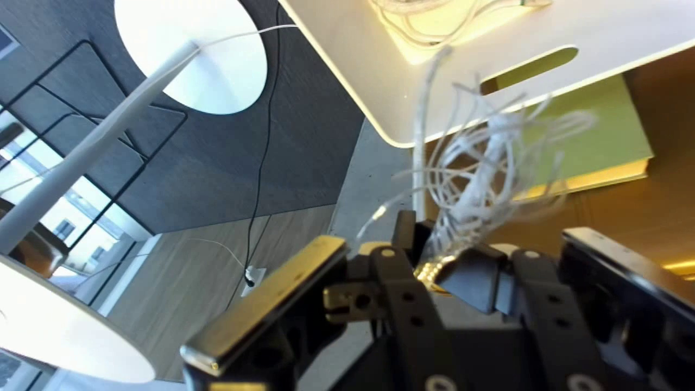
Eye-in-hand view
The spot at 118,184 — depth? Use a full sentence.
In camera coordinates, the spot at 118,184 has a depth of 219.6 cm.

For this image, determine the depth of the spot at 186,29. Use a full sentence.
The spot at 186,29 sits 139.9 cm from the camera.

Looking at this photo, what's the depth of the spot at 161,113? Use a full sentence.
The spot at 161,113 appears at a camera distance of 174.4 cm.

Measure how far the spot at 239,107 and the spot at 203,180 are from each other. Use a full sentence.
A string stretched from the spot at 239,107 to the spot at 203,180 would measure 58.4 cm.

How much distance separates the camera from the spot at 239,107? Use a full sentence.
Along the camera's viewing axis, the spot at 239,107 is 160.1 cm out.

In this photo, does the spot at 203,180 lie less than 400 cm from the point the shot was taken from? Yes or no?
yes

